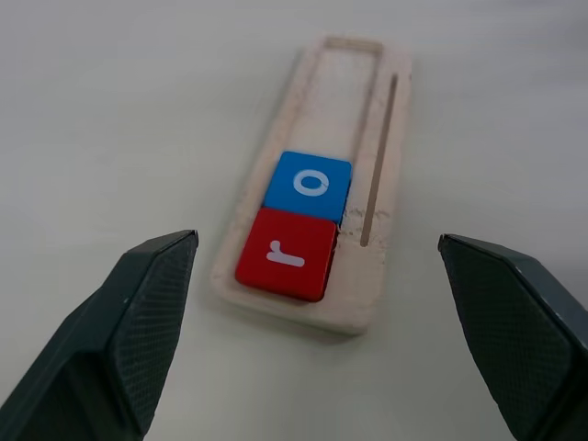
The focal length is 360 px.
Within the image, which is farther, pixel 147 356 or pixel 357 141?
pixel 357 141

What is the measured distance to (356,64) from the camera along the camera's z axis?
0.207m

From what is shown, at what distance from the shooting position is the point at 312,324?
0.127 m

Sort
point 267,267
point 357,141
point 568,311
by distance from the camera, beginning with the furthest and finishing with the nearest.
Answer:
point 357,141, point 267,267, point 568,311

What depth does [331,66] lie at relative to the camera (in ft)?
0.677

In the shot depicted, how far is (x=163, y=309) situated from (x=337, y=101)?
0.494ft

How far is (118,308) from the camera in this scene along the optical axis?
61mm

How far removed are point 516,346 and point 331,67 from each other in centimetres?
17.9

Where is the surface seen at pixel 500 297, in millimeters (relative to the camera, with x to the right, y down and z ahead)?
(42, 15, 73)

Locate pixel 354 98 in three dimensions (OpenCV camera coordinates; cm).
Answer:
(3.2, -6.6, 19.1)

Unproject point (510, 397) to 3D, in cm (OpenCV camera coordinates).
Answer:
(4.2, 3.4, 7.0)

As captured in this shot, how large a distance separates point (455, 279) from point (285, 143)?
108 mm

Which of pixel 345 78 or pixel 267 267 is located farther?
pixel 345 78

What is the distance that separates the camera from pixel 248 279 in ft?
0.424

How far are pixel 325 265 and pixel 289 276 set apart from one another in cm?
1.4

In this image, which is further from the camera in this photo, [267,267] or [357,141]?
[357,141]

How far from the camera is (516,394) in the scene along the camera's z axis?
68 millimetres

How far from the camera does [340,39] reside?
21.6 cm

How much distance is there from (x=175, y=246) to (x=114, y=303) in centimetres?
2.3

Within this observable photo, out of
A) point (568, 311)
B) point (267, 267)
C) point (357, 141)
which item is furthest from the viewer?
point (357, 141)

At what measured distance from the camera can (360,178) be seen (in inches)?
6.30

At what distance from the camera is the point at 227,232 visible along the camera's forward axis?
0.146m
